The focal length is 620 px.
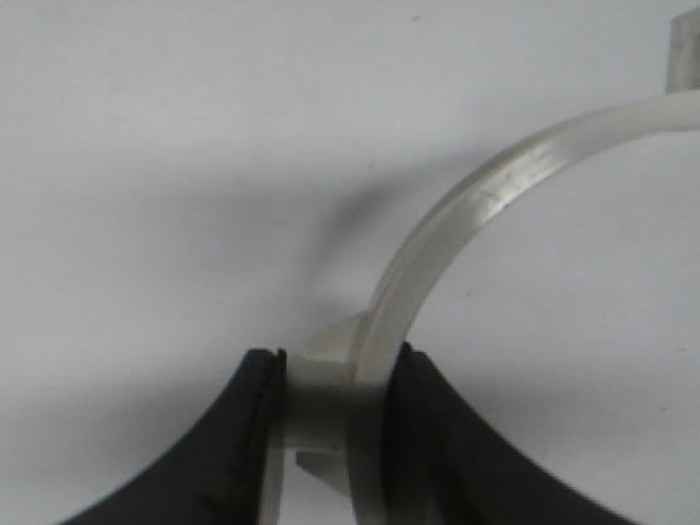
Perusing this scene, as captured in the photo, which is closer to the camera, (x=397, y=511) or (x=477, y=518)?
(x=477, y=518)

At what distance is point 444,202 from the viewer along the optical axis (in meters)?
0.116

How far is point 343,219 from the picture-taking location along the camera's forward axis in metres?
0.198

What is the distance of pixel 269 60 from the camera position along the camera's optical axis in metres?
0.192

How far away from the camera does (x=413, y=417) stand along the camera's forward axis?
98 millimetres

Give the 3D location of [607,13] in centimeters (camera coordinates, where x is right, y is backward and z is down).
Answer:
(8.6, -21.2, -8.4)

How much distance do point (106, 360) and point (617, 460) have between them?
0.561 ft

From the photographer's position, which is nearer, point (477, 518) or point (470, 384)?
point (477, 518)

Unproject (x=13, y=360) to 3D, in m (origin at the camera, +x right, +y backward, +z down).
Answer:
(-0.098, -0.182, 0.029)

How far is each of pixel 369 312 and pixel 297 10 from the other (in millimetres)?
116

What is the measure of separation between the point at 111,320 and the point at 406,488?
12.0 cm

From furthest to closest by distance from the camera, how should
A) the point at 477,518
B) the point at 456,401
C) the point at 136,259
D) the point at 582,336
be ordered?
1. the point at 582,336
2. the point at 136,259
3. the point at 456,401
4. the point at 477,518

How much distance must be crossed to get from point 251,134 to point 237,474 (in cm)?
13.4

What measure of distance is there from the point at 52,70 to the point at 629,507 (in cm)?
23.3

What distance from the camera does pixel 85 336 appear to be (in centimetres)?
18.5

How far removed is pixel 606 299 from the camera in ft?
0.705

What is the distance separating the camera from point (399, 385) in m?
0.108

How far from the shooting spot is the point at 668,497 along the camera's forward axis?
0.222 metres

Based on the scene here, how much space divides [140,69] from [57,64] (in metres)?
0.023

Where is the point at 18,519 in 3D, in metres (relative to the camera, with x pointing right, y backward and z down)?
(-0.097, -0.183, 0.075)

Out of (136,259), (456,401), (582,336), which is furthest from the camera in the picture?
(582,336)

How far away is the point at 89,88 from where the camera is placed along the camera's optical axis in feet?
0.599

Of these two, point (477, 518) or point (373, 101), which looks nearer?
point (477, 518)
